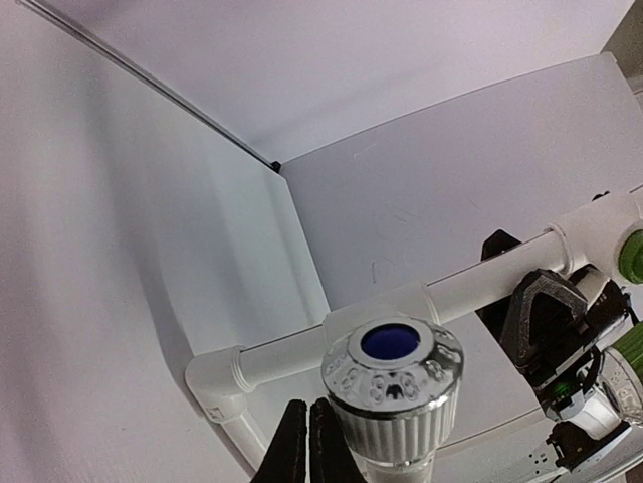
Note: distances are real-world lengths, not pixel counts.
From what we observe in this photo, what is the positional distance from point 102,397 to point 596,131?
1003mm

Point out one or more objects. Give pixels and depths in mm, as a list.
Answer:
- thin white pipe (502, 274): 170 mm
- blue cap (394, 376): 75 mm

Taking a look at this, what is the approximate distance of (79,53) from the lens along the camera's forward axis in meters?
0.209

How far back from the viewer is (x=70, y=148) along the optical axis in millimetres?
186

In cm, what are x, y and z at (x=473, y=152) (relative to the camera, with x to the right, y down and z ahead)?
(35.9, -18.4, 69.3)

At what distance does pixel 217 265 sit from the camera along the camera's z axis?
33.3 cm

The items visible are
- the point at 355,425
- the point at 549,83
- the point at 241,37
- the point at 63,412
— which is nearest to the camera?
the point at 355,425

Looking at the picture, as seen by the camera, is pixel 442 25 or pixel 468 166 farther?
pixel 468 166

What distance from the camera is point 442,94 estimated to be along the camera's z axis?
0.681m

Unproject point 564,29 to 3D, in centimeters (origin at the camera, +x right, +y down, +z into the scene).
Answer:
(53.1, -43.3, 49.6)

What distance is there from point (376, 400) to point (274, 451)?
26mm

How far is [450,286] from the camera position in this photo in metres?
0.179

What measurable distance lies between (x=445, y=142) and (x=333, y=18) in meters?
0.435

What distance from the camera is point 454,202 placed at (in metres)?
0.694

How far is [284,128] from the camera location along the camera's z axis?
625 mm

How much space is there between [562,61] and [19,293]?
41.42 inches

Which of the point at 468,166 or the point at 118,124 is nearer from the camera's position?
the point at 118,124

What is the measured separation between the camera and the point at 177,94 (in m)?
0.408
